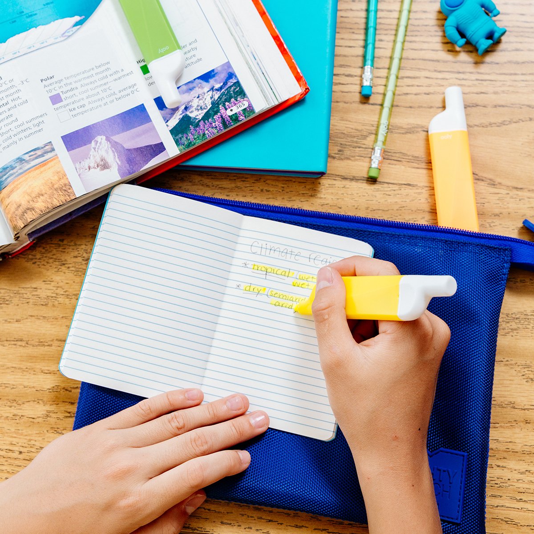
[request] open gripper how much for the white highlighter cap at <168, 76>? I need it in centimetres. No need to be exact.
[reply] 2 centimeters
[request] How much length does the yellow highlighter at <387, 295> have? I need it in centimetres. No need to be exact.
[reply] 10 centimeters
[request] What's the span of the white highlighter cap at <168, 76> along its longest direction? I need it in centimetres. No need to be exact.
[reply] 4 centimeters
